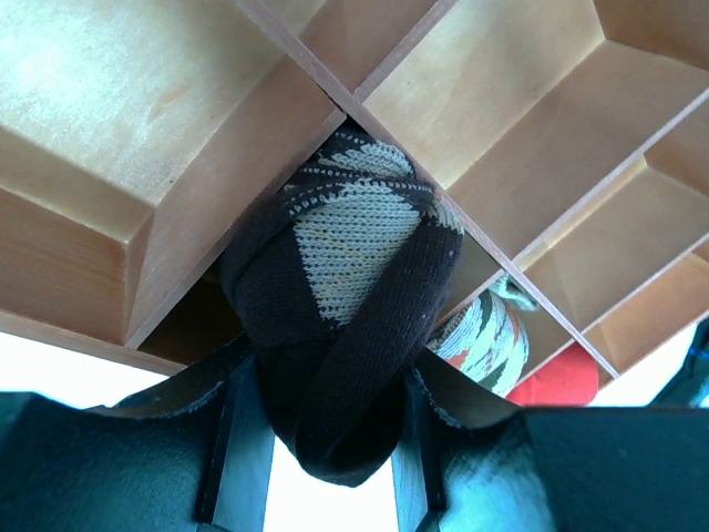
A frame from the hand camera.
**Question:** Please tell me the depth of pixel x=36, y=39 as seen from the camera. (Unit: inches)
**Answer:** 4.1 inches

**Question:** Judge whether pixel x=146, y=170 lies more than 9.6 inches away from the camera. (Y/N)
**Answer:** N

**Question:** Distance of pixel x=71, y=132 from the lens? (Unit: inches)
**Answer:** 4.8 inches

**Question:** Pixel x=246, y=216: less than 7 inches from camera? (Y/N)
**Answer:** Y

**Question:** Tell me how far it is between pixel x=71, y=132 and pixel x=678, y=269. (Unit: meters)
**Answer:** 0.328 meters

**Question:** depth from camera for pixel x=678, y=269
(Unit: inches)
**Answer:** 10.8 inches

